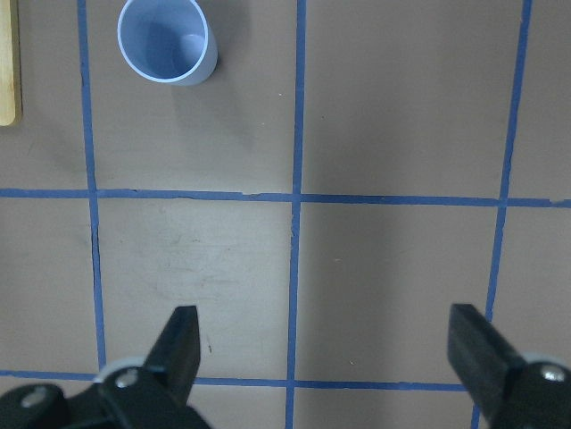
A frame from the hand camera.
Q: what depth is point column 357, row 399 at
Answer in centimetres. Number only.
A: 53.7
Q: Quick one: depth of point column 119, row 23? Answer in centimetres. Number only.
A: 36.5
Q: how far away is point column 357, row 399 from point column 138, row 250
Answer in centimetres. Number only.
A: 33.3
Q: Now find how far point column 68, row 413 is from point column 45, row 167. Answer in centimetres. Number only.
A: 47.2
